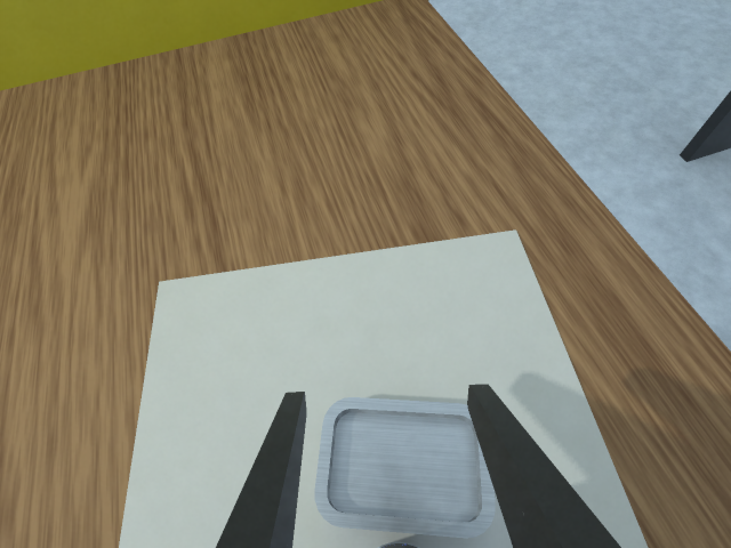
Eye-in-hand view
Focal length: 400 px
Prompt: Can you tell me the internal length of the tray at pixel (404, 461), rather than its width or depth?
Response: 0.07 m.

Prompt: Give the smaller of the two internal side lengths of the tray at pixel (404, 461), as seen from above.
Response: 0.05 m.

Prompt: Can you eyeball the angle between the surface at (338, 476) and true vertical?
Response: 90 degrees.

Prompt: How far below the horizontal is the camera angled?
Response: 59 degrees.

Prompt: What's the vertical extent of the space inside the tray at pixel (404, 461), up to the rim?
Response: 0.01 m.

